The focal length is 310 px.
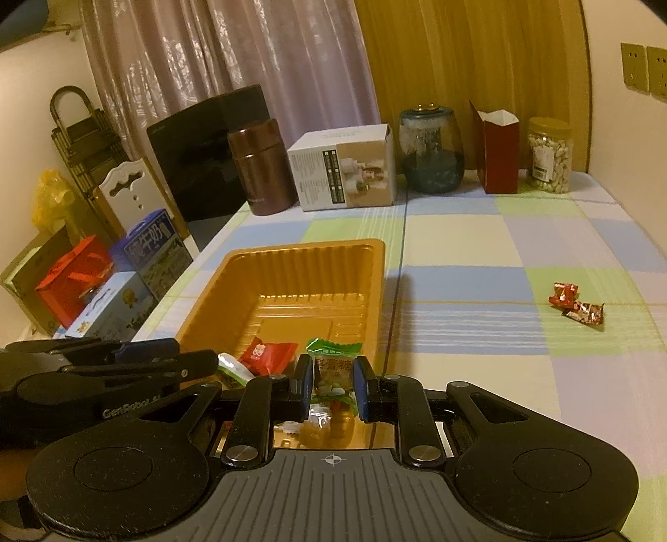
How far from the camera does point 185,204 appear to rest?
3.190ft

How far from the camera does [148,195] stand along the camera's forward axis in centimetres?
129.9

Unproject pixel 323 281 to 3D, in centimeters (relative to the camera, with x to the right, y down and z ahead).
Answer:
(-1.1, -1.0, 40.5)

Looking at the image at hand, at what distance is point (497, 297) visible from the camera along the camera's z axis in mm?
337

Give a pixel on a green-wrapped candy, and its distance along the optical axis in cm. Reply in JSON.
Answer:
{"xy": [333, 366], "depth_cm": 13.7}

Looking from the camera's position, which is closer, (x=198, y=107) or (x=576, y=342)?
(x=576, y=342)

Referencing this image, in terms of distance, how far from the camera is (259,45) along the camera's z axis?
1196mm

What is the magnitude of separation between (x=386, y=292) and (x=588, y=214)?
420 mm

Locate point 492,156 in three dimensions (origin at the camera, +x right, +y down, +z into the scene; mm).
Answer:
(291, -240, 476)

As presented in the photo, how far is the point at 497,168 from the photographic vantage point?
1.599 feet

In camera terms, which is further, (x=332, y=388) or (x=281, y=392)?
(x=332, y=388)

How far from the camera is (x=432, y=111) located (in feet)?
1.577

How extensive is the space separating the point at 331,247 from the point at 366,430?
23.9 centimetres

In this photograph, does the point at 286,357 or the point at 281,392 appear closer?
the point at 281,392

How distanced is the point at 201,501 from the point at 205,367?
0.511ft

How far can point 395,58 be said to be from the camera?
506 millimetres

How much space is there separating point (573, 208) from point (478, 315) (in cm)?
35.0

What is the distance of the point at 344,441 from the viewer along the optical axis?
0.249 metres
